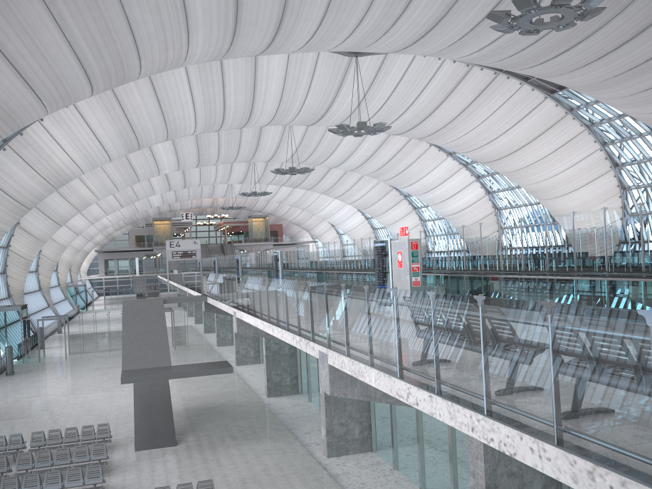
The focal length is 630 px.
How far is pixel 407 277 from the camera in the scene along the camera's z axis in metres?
15.4

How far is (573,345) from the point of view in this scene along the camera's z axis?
434 cm

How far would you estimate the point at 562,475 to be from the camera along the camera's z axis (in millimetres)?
4523

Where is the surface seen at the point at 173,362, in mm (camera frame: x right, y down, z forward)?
(-10066, 7798, 41693)

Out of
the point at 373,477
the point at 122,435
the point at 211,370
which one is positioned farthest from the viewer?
the point at 122,435

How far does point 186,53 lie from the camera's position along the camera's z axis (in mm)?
27284

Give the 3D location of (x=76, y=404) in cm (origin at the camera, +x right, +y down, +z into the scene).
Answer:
(-1192, 766, 3025)

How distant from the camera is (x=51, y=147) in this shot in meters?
38.6

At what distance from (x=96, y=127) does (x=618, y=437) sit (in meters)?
39.6

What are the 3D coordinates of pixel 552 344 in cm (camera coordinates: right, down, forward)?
(165, 73, 456)

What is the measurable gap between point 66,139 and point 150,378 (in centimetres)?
2342

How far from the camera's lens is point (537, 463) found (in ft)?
15.8

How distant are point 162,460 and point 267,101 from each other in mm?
28134

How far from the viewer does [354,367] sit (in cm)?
894

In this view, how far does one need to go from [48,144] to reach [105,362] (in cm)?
1499

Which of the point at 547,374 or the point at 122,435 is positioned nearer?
the point at 547,374

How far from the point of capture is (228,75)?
39.7 meters

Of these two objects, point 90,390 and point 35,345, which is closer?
point 90,390

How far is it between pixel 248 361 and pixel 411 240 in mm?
26519

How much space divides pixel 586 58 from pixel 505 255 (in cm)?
2088

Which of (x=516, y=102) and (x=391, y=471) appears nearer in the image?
(x=391, y=471)

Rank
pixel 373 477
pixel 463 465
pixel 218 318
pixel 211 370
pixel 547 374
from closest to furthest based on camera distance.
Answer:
pixel 547 374 → pixel 463 465 → pixel 373 477 → pixel 211 370 → pixel 218 318

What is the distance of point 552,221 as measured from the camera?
14350 millimetres
